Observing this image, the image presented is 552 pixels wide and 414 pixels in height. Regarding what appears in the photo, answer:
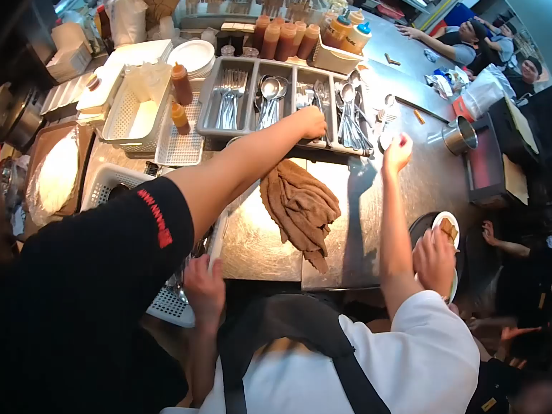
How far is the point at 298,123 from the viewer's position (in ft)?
1.473

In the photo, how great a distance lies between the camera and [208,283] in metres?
0.392

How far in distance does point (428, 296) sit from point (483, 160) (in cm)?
91.9

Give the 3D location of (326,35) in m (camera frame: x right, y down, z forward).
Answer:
(0.151, -0.578, 0.557)

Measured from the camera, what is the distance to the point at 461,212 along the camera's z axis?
0.736 meters

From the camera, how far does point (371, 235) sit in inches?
25.27

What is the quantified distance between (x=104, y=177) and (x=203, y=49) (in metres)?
0.468

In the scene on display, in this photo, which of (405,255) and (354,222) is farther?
(354,222)

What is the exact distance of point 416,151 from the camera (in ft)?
2.413

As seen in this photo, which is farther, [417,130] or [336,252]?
[417,130]

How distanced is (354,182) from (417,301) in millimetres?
449

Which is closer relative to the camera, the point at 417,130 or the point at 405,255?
the point at 405,255

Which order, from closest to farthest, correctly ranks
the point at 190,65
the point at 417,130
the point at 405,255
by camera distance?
the point at 405,255, the point at 190,65, the point at 417,130

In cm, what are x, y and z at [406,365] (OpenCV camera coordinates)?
(13.4, 17.0, 15.8)

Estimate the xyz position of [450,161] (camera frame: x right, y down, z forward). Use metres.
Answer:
(0.814, -0.223, 0.777)

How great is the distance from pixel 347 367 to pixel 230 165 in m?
0.297

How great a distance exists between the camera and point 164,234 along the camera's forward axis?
202 mm

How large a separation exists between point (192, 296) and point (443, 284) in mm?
514

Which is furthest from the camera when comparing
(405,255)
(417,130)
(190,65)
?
(417,130)

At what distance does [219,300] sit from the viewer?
389 mm

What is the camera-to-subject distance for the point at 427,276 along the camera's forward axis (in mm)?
360

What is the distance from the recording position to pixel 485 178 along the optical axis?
2.175 ft

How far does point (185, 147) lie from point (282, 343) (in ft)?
1.811
